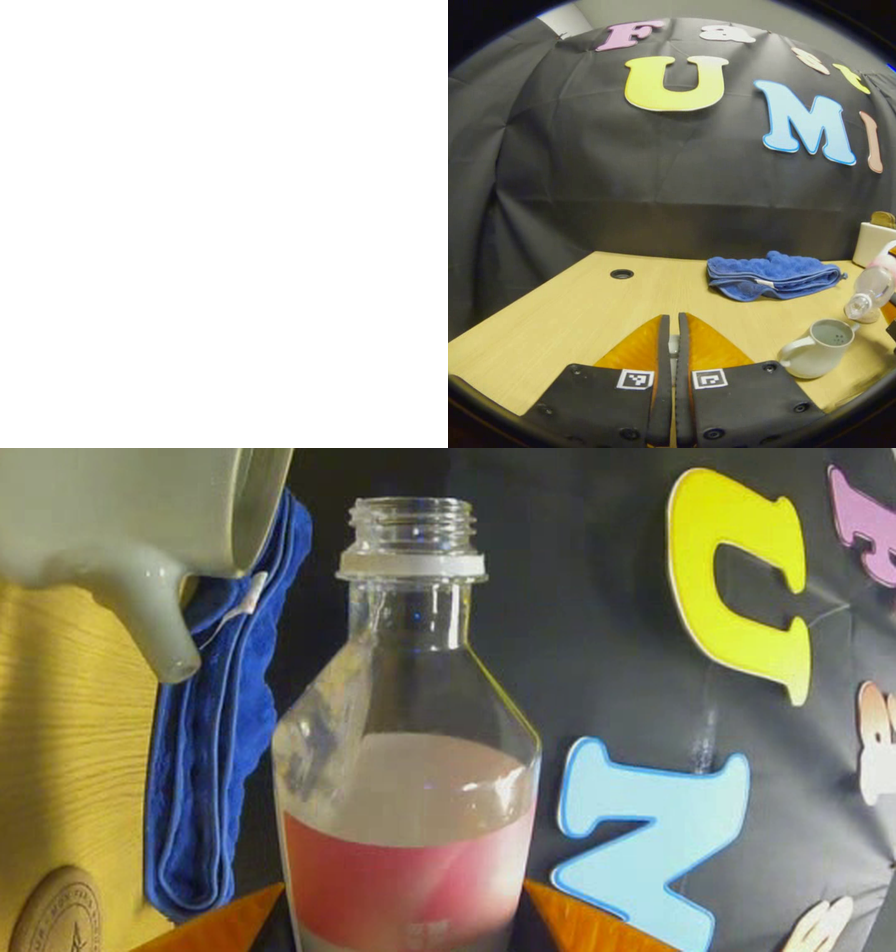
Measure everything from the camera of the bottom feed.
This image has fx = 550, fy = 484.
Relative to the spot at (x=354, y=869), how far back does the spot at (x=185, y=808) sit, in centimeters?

The offset in depth of the spot at (x=185, y=808) relative to the spot at (x=354, y=869) is 6.7 cm.

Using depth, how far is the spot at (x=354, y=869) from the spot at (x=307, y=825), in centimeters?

As the crow flies, the spot at (x=354, y=869) to the spot at (x=307, y=825) is 1.3 cm.

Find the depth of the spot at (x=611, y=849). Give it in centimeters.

In camera coordinates, the spot at (x=611, y=849) has a depth of 54.0 cm.

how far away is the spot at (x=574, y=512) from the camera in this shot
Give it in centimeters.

The distance between the lens and the spot at (x=574, y=512) is 55.0 cm.

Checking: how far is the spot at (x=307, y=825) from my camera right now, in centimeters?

Seen from the camera, the spot at (x=307, y=825) lies at a depth of 10.0 cm.

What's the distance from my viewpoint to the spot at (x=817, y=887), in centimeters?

The spot at (x=817, y=887) appears at a camera distance of 68.5 cm.

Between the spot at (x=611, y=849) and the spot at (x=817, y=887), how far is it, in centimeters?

The Euclidean distance from the spot at (x=817, y=887) to the spot at (x=611, y=849) measures 50.3 cm.

